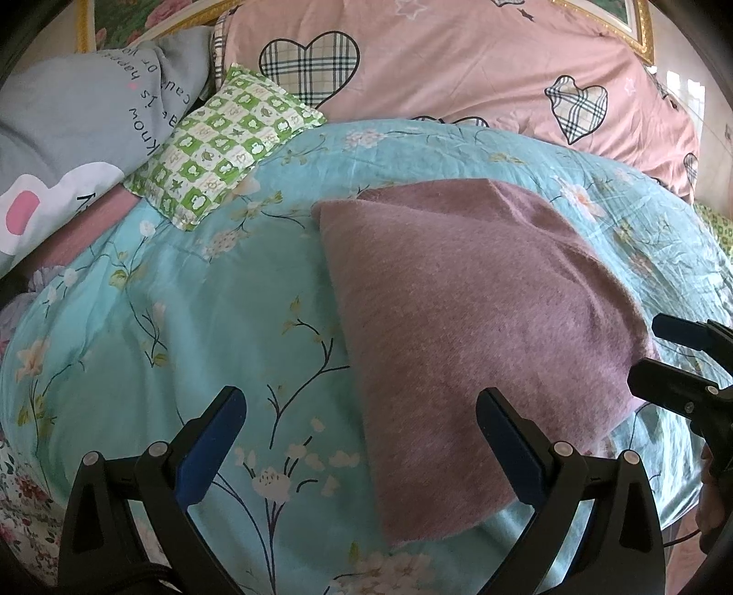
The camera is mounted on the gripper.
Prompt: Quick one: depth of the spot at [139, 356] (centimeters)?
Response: 19.3

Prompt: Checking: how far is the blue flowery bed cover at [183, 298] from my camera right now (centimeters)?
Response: 25.1

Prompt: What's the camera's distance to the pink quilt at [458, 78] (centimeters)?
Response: 38.8

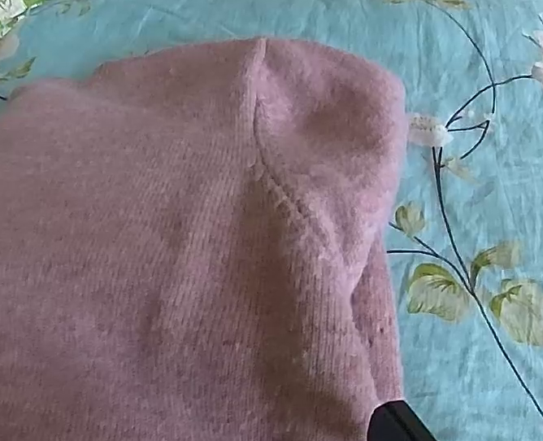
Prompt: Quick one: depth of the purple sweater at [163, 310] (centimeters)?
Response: 14.8

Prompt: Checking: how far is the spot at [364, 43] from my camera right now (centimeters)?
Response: 35.4

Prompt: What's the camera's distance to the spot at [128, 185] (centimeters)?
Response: 19.1

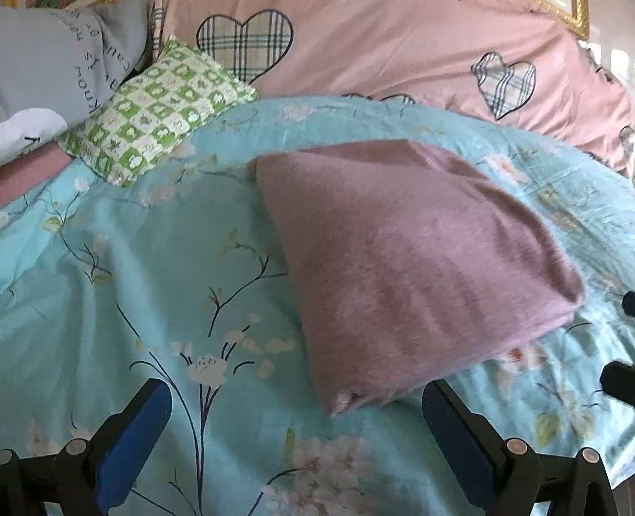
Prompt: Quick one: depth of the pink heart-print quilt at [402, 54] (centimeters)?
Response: 52.7

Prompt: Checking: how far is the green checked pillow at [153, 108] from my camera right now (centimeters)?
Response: 44.3

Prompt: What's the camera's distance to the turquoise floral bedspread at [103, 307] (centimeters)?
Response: 18.2

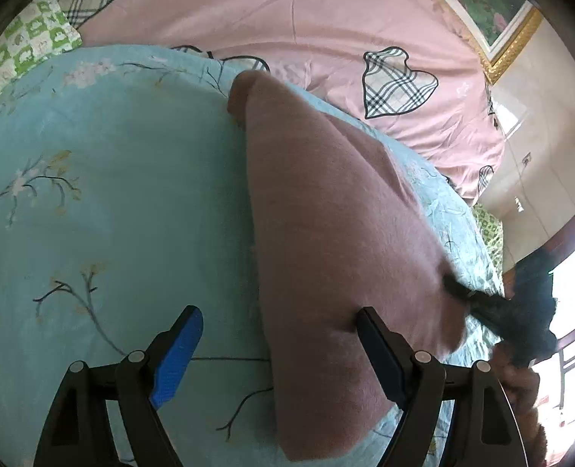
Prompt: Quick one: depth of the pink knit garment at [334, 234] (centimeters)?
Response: 12.8

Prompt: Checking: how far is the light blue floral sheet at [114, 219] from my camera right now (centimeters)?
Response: 12.5

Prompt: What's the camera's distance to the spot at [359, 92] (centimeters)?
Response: 37.3

